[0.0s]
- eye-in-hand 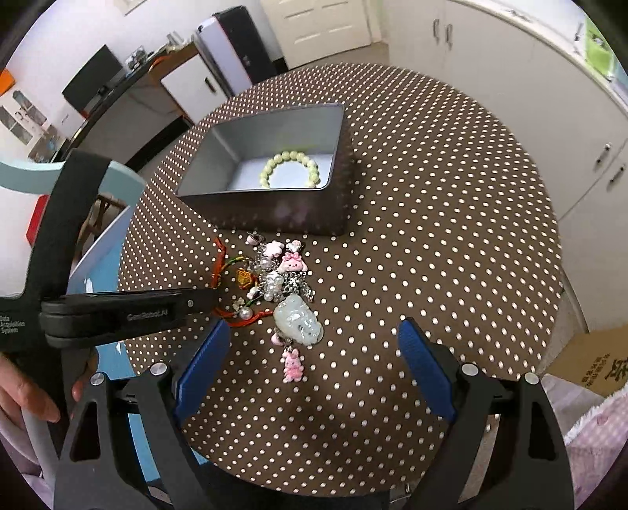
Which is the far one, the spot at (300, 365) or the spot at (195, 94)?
The spot at (195, 94).
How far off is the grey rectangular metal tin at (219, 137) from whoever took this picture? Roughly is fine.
~251 mm.
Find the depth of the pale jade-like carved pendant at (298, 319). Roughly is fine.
~208 mm.
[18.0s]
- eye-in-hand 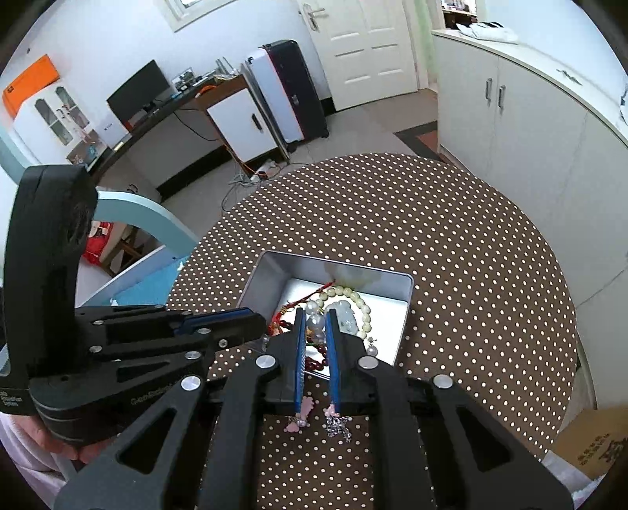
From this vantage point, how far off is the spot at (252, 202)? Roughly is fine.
~410 mm.
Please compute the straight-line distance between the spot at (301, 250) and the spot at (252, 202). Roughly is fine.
~153 mm.
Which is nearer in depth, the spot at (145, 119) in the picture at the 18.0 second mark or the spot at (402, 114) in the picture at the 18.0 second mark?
The spot at (145, 119) in the picture at the 18.0 second mark.
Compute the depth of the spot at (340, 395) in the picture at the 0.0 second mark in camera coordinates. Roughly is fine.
~191 mm.
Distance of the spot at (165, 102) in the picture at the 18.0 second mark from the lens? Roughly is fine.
~1190 mm.
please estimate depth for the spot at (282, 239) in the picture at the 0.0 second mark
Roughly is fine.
~254 mm.
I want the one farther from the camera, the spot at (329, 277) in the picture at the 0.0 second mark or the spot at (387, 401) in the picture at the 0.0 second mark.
The spot at (329, 277) in the picture at the 0.0 second mark.
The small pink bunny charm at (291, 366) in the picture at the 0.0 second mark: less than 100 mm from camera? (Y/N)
N.
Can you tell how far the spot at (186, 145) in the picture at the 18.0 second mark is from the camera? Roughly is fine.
~1749 mm.
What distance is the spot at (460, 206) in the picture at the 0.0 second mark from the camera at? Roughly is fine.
~220 mm.
